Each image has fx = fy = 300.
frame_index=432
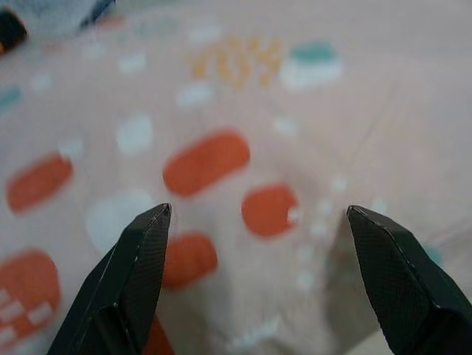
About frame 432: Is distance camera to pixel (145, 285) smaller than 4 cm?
no
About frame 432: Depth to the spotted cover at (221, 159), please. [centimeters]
roughly 12.5 cm
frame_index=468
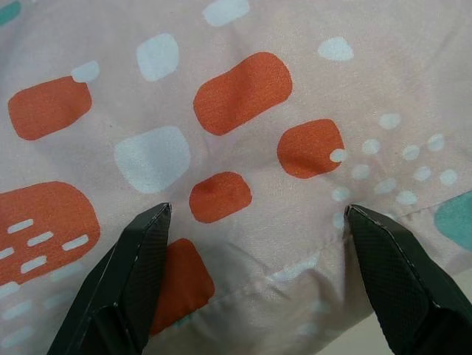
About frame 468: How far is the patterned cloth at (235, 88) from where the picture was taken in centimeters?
roughly 10.3 cm
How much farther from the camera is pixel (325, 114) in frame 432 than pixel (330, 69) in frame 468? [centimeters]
3.5 cm
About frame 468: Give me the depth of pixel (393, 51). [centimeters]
roughly 10.2 cm
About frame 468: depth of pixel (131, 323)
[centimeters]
roughly 7.2 cm
